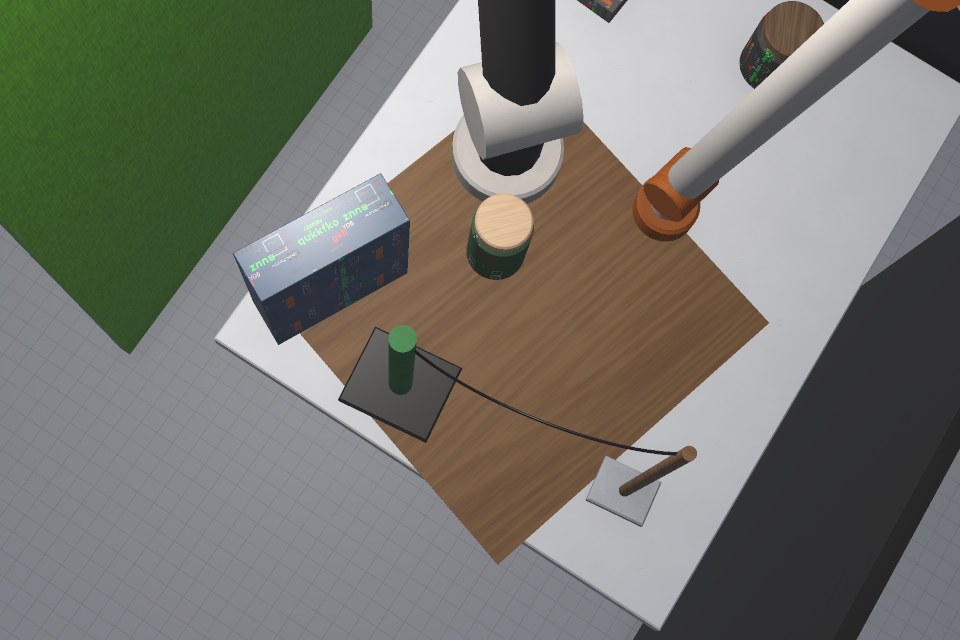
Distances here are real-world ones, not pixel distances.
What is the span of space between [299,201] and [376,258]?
1.085m

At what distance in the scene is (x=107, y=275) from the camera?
1.935 metres

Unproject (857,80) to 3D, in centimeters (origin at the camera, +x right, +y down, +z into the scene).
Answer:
(45.6, -28.9, 152.8)

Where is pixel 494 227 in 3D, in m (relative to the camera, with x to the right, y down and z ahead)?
(0.015, -0.097, 1.325)

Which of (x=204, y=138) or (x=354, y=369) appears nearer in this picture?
(x=354, y=369)

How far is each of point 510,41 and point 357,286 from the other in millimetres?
322

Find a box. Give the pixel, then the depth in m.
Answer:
(327, 258), 1.228 m

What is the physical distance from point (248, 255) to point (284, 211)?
1.137 metres

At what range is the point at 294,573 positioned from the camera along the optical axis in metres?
2.192

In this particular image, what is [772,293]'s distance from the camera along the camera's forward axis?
4.779 ft

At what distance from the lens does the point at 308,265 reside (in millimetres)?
1225

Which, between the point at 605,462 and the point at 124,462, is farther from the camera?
the point at 124,462

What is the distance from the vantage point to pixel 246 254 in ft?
4.015

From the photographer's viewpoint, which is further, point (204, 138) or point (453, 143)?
point (204, 138)

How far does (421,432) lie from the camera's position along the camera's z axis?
1.374m

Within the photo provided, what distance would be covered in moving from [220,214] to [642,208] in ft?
3.471

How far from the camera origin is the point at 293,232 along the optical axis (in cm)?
123.2

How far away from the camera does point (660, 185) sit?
1.349 metres
